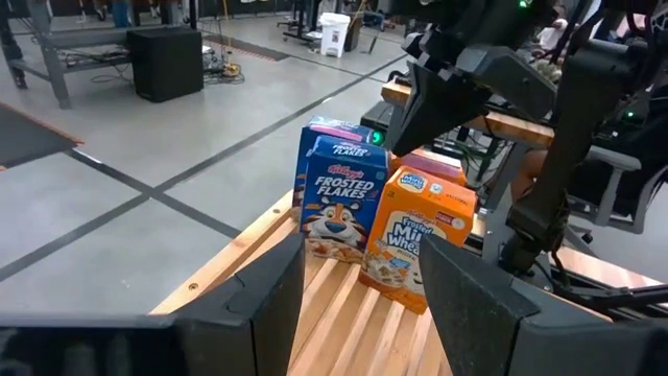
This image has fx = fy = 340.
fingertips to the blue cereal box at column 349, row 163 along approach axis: 203 millimetres
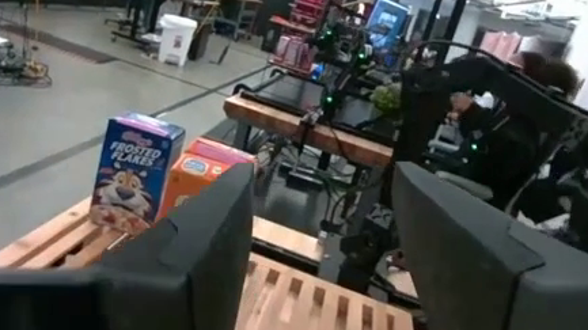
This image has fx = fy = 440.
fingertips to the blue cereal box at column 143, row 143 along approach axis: 321 millimetres
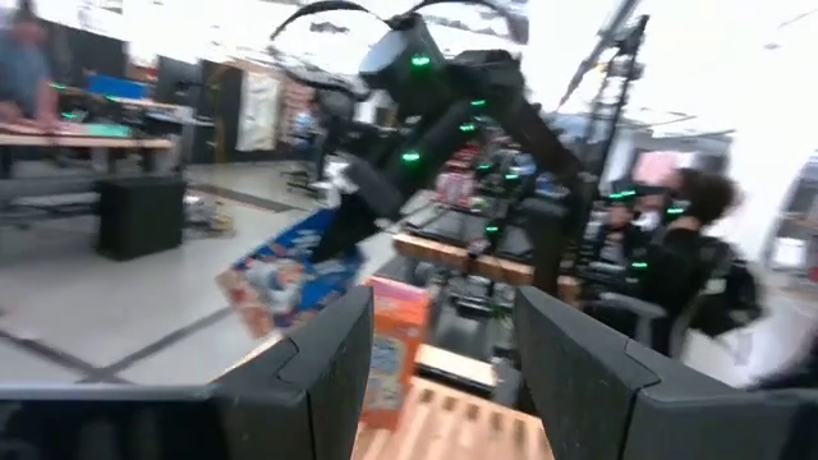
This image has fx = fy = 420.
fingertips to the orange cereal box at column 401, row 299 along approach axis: 280 millimetres
